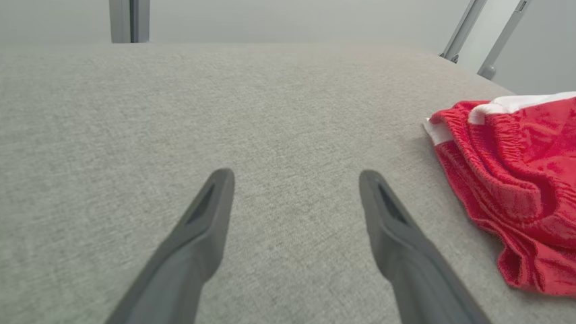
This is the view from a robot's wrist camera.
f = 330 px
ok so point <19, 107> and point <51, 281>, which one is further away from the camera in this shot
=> Point <19, 107>
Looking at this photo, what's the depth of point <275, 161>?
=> 18.6 centimeters
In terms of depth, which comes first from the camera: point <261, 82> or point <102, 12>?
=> Point <261, 82>
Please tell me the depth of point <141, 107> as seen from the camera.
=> 20.0 centimeters
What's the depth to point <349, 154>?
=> 20.9 centimeters
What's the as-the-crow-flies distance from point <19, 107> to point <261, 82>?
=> 15.1 centimeters
